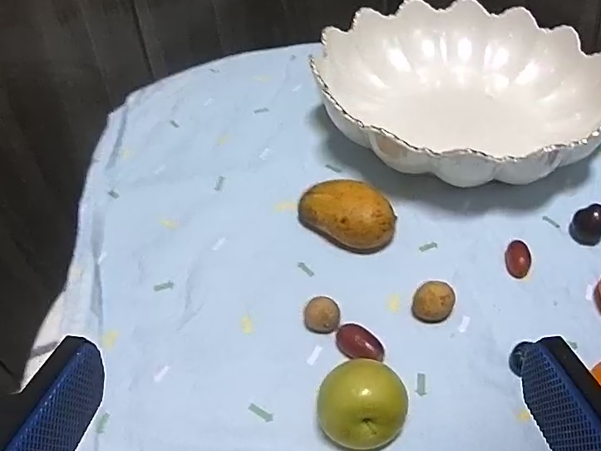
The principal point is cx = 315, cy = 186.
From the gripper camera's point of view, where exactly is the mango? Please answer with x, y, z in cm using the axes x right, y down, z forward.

(2.5, 1.6, 34.9)

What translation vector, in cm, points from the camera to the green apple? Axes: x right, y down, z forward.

(2.5, 10.2, 23.1)

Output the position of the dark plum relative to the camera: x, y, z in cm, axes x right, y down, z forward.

(20.4, 2.1, 33.2)

